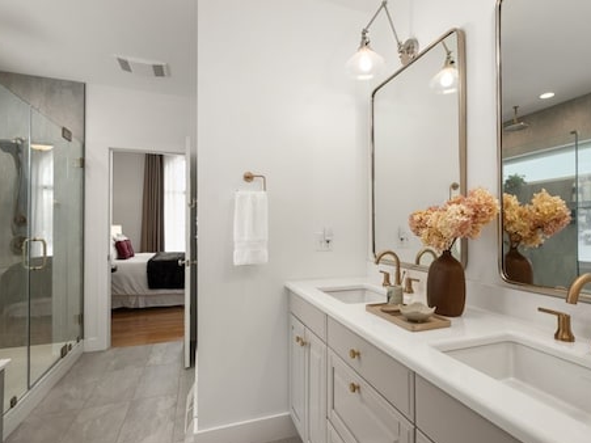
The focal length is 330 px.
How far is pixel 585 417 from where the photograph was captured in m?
0.78

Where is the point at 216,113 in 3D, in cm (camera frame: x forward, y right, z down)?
(192, -43, -62)

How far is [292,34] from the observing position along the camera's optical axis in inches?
81.6

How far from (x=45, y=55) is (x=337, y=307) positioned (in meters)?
3.29

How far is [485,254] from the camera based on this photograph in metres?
1.30

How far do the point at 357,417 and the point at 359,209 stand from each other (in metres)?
1.33

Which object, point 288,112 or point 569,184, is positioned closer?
point 569,184

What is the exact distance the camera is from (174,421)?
7.12 feet

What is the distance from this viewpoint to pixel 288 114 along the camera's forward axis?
2042mm

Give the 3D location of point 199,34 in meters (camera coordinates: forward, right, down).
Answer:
(1.91, -0.52, -1.05)

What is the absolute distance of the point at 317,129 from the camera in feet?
6.89

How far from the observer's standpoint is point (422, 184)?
5.43 feet

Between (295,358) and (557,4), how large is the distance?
194 cm

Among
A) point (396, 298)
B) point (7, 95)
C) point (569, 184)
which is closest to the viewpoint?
point (569, 184)

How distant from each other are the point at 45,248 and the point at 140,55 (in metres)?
1.77

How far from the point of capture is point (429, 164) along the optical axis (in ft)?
5.27

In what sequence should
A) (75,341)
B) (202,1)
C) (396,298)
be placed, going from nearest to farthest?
(396,298) < (202,1) < (75,341)

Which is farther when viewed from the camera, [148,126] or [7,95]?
[148,126]

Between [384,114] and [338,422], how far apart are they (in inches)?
65.4

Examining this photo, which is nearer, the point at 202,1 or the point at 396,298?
the point at 396,298

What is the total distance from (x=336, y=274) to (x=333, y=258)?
10 cm

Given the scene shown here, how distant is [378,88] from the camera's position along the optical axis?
205 cm

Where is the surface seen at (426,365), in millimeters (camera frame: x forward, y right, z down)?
(775, 328, 356)
